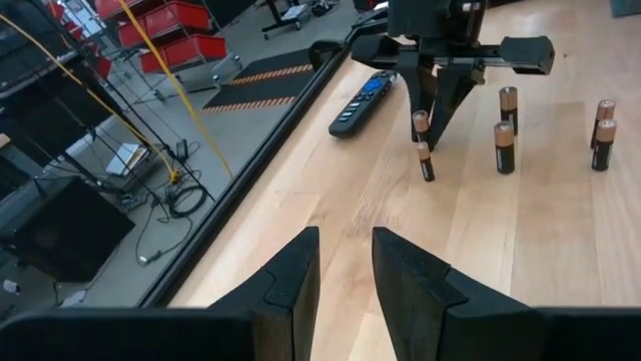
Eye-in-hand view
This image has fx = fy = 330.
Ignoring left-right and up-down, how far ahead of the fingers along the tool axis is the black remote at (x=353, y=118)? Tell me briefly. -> Around 31.6 cm forward.
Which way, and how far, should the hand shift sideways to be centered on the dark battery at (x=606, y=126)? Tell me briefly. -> I'd say 18.9 cm right.
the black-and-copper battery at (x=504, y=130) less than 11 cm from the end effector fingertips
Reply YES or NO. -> NO
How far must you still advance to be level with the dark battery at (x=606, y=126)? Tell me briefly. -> About 13.1 cm along the axis.
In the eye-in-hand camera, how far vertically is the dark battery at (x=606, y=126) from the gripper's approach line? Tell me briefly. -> Nudge it 1.6 cm up.
